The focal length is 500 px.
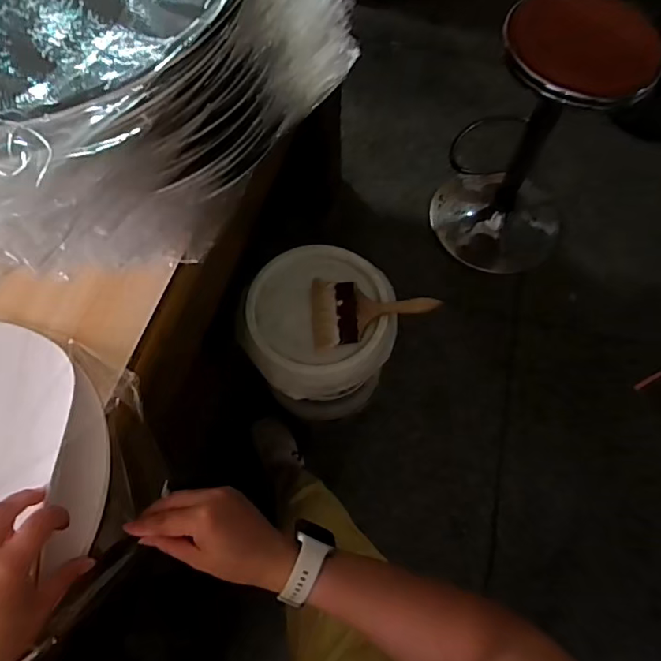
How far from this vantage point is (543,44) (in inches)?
39.38

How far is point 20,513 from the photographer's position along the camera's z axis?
36.9 centimetres

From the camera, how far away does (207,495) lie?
1.339 feet

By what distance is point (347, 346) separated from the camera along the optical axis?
81.6cm

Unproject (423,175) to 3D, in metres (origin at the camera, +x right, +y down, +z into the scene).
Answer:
(0.279, -0.463, 1.487)

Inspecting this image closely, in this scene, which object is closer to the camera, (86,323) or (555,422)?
(86,323)

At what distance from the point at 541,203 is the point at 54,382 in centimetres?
141.9

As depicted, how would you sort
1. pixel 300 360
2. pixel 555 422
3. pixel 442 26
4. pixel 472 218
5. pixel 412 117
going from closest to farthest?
pixel 300 360, pixel 555 422, pixel 472 218, pixel 412 117, pixel 442 26

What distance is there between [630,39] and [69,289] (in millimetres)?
1000

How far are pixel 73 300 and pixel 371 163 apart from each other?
1.16 m

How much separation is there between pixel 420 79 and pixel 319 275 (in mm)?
1359

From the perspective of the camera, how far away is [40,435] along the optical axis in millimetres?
406

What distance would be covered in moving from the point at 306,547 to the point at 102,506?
0.551 feet

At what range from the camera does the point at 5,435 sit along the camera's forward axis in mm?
417

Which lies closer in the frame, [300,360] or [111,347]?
[111,347]

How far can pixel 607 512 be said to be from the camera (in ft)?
4.04

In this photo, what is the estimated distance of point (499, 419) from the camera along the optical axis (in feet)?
4.16

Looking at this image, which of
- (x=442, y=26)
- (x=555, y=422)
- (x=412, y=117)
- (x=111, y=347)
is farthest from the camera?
(x=442, y=26)

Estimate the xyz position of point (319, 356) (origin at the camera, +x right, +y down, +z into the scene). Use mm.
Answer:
(-17, 43, 823)

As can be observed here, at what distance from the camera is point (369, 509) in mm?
1143

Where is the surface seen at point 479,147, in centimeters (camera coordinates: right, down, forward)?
(44.9, -55.1, 149.4)

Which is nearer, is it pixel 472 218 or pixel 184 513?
pixel 184 513

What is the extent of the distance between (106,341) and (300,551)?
0.25 m
